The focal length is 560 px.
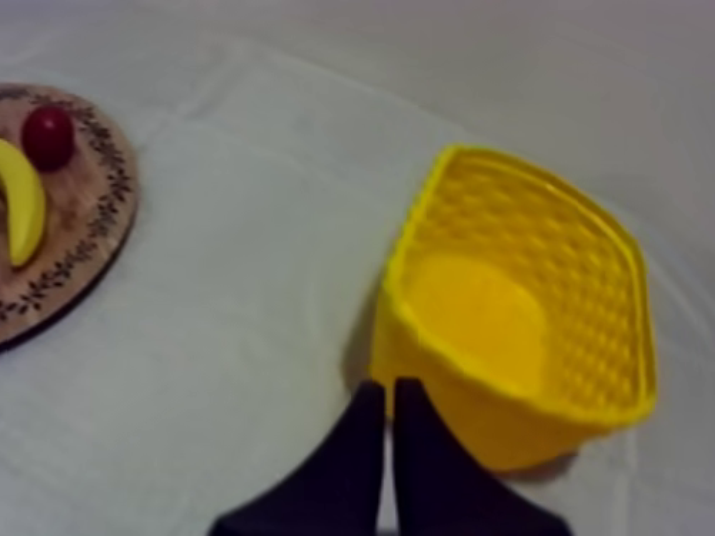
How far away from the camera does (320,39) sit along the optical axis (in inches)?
24.23

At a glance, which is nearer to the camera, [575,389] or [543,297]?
[575,389]

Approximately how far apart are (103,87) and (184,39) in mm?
141

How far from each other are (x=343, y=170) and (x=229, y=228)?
0.14 m

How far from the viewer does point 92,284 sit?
0.36 m

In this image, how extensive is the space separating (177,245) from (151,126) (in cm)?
15.2

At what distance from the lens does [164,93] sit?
520 mm

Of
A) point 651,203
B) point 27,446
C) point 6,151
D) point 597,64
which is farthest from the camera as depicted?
point 651,203

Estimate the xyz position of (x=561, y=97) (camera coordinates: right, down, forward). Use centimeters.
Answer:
(23.0, -19.7, 58.3)

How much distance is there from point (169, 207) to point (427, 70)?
13.55 inches

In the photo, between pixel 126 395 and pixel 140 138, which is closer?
pixel 126 395

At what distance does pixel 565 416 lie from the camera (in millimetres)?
265

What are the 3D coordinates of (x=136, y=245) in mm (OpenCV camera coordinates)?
(-165, -16, 391)

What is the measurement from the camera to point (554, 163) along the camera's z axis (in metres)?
0.63

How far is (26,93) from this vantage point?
44.6cm

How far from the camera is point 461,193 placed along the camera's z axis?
0.43m

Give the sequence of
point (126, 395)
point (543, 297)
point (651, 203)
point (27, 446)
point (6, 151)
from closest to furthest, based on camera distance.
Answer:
point (27, 446) < point (126, 395) < point (6, 151) < point (543, 297) < point (651, 203)

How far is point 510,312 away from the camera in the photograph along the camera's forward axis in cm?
44.8

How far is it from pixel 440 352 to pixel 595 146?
0.46 meters

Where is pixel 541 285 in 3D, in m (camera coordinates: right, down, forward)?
(0.157, 0.015, 0.457)

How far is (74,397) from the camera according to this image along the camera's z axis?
302 mm

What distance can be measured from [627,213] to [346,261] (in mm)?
393

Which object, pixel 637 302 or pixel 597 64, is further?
pixel 597 64
